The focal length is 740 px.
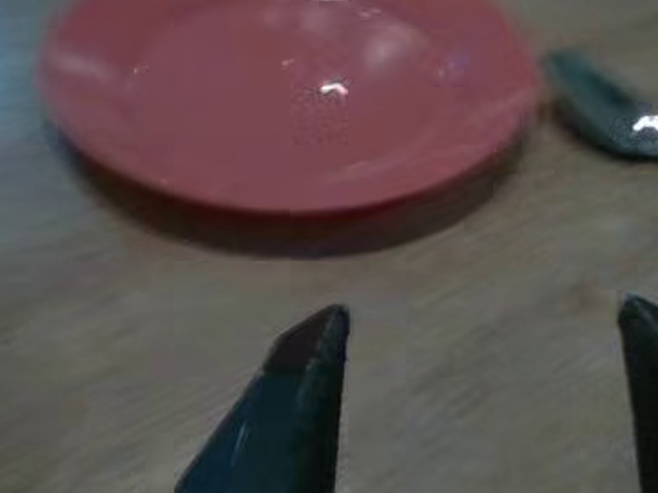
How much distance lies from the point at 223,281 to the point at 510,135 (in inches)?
4.85

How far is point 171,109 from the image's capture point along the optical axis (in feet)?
0.953

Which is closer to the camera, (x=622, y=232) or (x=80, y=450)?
(x=80, y=450)

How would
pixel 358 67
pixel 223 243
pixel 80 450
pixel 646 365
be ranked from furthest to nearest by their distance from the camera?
pixel 358 67 > pixel 223 243 > pixel 80 450 > pixel 646 365

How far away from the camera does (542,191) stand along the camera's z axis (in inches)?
10.79

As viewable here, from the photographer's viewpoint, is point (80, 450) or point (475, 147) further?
point (475, 147)

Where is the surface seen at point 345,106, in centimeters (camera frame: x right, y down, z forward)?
(0.7, -5.8, 30.4)

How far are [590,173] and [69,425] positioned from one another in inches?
7.99

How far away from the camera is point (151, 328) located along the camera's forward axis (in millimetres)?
225

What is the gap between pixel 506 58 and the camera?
325mm

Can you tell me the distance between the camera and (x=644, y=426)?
0.295ft

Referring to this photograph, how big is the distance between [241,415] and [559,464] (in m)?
0.137

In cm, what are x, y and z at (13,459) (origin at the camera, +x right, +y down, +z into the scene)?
(-7.8, 5.3, 19.5)

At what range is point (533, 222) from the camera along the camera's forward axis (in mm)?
262

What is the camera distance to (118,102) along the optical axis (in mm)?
288

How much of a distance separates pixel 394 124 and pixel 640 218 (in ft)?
0.334

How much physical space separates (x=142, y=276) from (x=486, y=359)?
0.110m

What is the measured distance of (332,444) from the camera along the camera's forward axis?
0.090m

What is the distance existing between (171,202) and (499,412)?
0.442ft

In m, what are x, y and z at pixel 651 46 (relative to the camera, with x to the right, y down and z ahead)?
(0.162, -0.101, 0.355)

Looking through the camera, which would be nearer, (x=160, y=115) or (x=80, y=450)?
(x=80, y=450)

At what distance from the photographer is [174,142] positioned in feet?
0.899

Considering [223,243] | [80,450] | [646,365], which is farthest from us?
[223,243]
